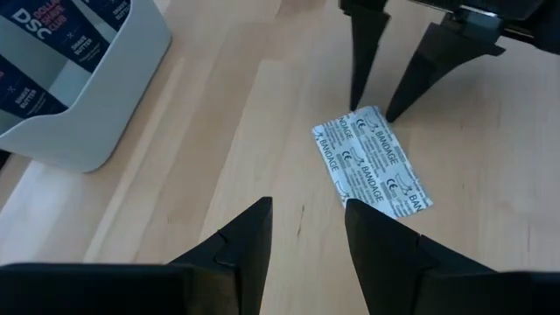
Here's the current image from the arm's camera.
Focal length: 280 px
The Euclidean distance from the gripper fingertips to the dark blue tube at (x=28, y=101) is 28.1 centimeters.
